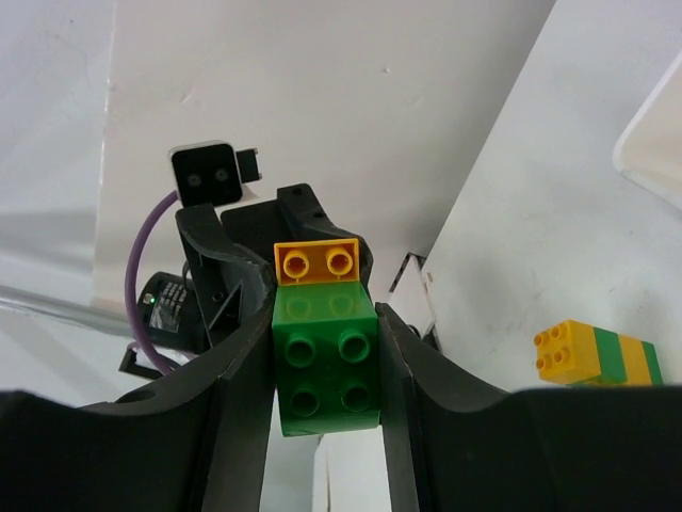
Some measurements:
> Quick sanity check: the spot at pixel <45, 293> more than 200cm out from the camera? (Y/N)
N.
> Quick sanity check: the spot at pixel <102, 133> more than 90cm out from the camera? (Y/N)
N.
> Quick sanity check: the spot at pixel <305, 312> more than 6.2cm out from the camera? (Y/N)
Y.
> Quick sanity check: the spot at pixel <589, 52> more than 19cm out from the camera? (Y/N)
Y.
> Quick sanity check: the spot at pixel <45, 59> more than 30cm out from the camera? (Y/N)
Y.
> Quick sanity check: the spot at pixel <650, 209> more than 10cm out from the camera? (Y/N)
Y.
